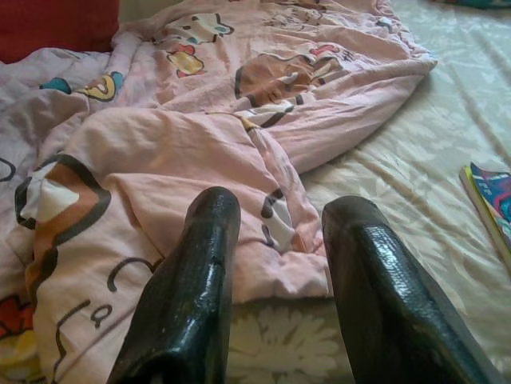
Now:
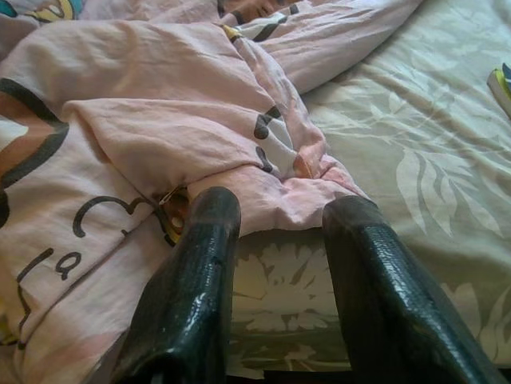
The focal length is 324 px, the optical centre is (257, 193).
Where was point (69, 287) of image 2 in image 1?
[100, 335]
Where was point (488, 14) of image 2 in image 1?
[462, 114]
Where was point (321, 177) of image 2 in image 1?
[314, 252]
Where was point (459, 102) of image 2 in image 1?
[435, 191]
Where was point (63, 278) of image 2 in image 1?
[96, 327]
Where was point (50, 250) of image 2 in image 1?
[88, 301]
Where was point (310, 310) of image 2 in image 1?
[298, 370]
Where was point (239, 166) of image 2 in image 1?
[248, 241]
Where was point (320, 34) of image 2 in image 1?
[320, 125]
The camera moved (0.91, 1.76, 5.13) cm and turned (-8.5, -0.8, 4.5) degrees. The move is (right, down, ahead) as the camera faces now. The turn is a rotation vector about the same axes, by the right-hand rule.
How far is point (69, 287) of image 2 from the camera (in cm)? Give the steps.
In image 1: (100, 335)
Lens distortion: small
With the camera's turn undone = (100, 335) rotated by (8.5, 0.8, -4.5) degrees = (123, 291)
Shift in x = 123 - 69 = 54 px
Pixels from centre = 123 - 257 = -134 px
Depth = (focal length * move right - pixels from centre * move ahead) / shift = (324 * 0.91 - (-134) * 5.13) / 54 = (294.84 - (-687.42)) / 54 = 982.26 / 54 = 18.2 cm
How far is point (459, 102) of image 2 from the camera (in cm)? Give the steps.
In image 1: (435, 191)
Lens distortion: small
With the camera's turn undone = (435, 191) rotated by (8.5, 0.8, -4.5) degrees = (441, 128)
Shift in y = 128 - 102 = 26 px
Pixels from centre = 128 - 193 = -65 px
Depth = (focal length * move down - pixels from centre * move ahead) / shift = (324 * 1.76 - (-65) * 5.13) / 26 = (570.24 - (-333.45)) / 26 = 903.69 / 26 = 34.8 cm
